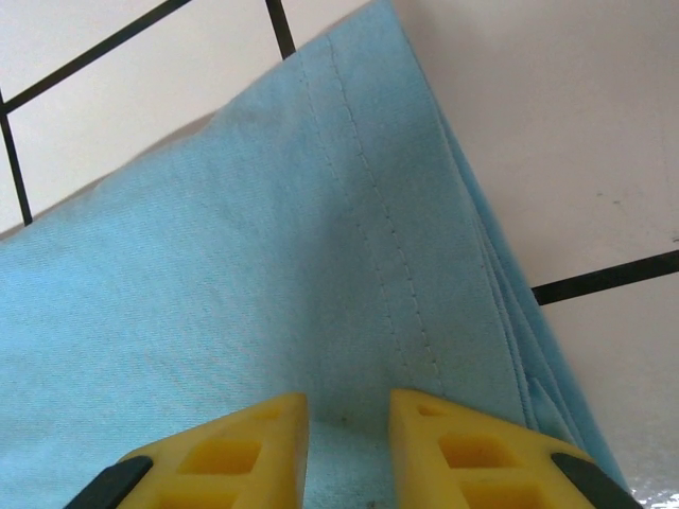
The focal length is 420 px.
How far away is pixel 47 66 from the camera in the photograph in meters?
0.128

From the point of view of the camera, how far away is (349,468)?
0.320ft

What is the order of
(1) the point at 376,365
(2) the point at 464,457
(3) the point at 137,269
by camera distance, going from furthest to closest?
(3) the point at 137,269
(1) the point at 376,365
(2) the point at 464,457

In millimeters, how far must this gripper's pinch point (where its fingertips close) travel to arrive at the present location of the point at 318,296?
27

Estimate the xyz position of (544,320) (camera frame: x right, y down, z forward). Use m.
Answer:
(0.041, 0.012, 0.084)

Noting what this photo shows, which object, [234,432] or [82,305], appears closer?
[234,432]

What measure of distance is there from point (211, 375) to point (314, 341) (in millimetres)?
31

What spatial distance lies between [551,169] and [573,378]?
0.138 ft

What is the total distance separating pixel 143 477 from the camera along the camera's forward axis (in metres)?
0.059

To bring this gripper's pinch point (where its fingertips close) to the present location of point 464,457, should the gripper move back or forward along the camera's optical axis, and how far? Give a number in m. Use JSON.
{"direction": "back", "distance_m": 0.022}

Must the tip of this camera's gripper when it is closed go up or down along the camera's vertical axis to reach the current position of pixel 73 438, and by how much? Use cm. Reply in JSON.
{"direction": "down", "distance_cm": 2.1}

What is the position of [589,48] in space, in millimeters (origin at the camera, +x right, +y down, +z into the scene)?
(49, -41, 82)

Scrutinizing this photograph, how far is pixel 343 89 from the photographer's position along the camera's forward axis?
3.75 inches

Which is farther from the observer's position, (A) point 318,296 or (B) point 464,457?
(A) point 318,296

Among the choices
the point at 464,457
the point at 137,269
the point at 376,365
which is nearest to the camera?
the point at 464,457

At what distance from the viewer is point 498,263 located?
3.36 inches

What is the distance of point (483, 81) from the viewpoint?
0.088 meters

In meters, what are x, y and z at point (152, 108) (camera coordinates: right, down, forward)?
(-0.052, -0.042, 0.116)

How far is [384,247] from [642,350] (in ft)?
0.177

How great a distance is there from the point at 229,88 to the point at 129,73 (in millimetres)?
34

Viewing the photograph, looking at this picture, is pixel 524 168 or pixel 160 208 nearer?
pixel 524 168

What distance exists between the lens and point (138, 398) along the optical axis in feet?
0.389

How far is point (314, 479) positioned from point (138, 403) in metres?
0.056

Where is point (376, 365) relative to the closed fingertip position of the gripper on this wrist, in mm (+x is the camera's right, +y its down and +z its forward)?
(6, -11, 0)

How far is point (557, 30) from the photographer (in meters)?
0.083

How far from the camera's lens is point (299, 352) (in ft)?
0.332

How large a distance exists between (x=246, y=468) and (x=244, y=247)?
5.2 centimetres
